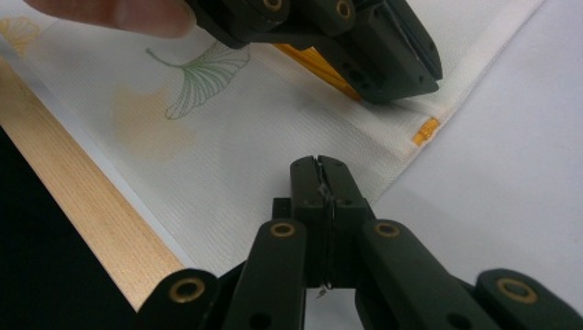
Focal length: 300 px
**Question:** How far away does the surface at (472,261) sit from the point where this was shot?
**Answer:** 10 centimeters

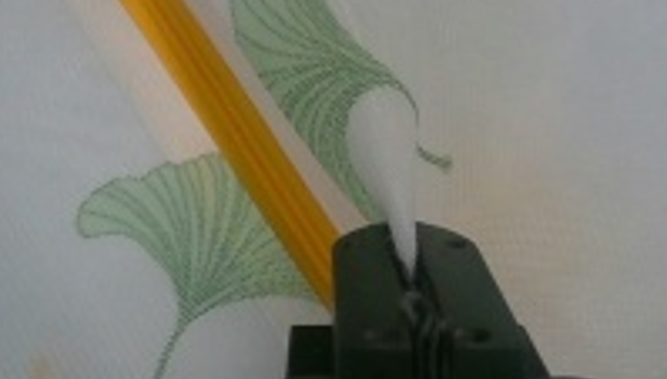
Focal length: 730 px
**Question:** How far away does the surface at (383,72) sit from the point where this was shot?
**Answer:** 15 centimeters

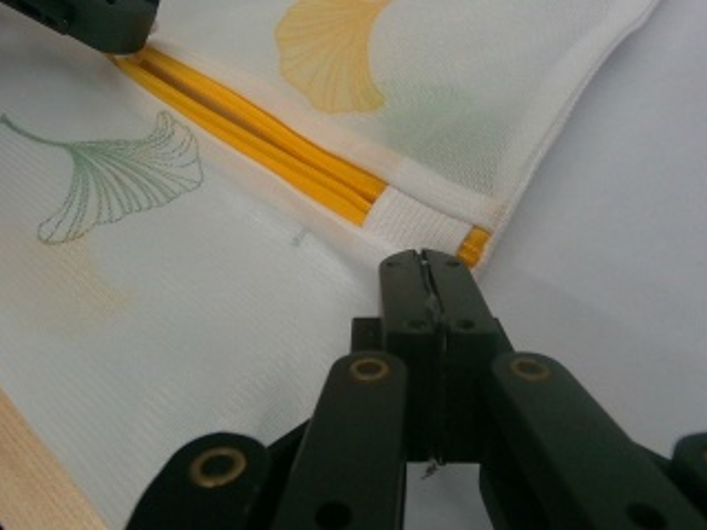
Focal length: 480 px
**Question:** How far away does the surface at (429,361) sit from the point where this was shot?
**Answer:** 7 centimeters

